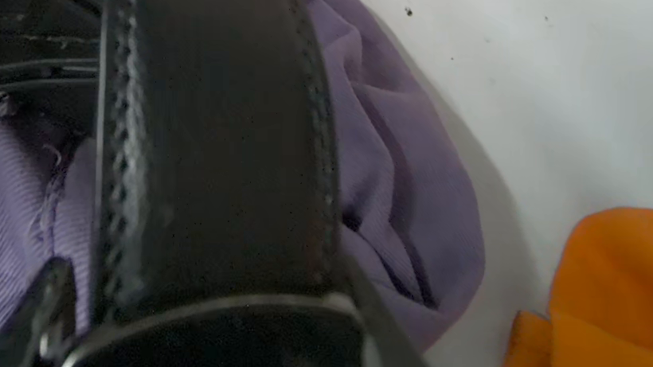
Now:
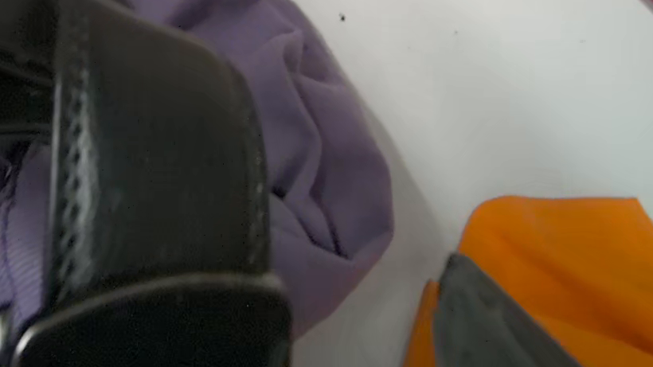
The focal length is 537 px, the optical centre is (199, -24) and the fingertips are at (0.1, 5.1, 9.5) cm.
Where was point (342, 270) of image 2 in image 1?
[428, 321]
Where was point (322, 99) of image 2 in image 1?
[390, 109]
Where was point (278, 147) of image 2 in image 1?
[347, 168]
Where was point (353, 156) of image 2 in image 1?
[432, 174]
